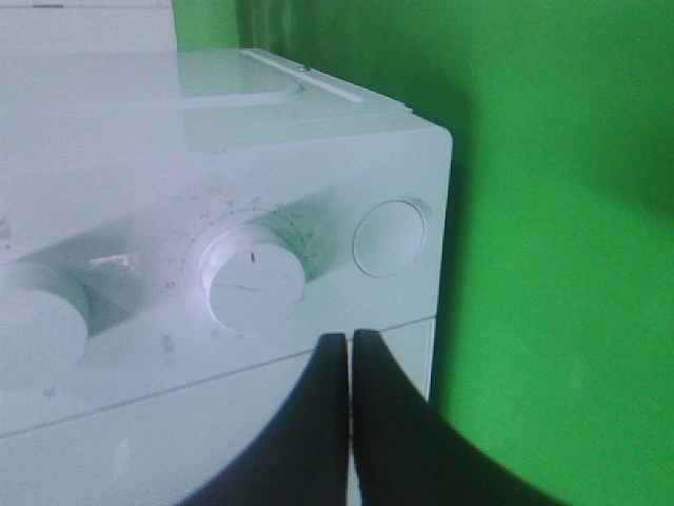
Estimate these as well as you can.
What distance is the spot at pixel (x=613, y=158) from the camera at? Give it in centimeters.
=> I'd estimate 16.9 centimeters.
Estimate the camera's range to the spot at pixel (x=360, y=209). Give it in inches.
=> 8.4 inches or so.
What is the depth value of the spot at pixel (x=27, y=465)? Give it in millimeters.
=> 200 millimeters, roughly.
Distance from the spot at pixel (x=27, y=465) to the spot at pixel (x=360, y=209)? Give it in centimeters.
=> My estimate is 16.0 centimeters.
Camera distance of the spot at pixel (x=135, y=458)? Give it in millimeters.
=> 219 millimeters or so.
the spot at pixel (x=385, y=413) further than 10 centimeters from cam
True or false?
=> False
